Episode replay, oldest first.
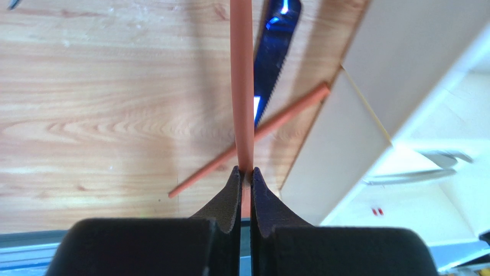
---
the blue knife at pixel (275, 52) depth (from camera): 6.0 inches
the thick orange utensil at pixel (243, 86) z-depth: 4.2 inches
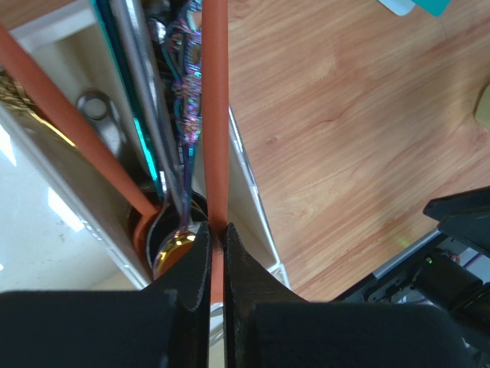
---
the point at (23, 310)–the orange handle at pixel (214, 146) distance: 3.2 inches
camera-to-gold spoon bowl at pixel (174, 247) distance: 6.6 inches
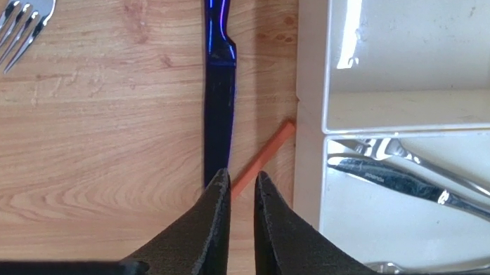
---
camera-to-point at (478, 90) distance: 11.8 inches
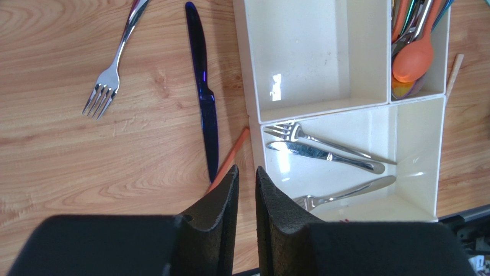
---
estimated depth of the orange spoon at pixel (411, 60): 10.4 inches
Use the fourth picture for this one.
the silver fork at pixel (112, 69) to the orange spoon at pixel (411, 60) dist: 12.9 inches
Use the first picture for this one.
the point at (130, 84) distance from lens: 6.2 inches
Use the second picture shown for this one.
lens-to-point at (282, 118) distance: 9.9 inches
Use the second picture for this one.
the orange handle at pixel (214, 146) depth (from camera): 4.2 inches
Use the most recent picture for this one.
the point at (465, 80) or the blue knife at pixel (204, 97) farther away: The point at (465, 80)
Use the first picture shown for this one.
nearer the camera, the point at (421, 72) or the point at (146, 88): The point at (421, 72)
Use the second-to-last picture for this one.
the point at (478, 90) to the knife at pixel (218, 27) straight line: 6.9 inches
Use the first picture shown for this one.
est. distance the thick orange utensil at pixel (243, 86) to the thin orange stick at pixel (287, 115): 3.6 inches
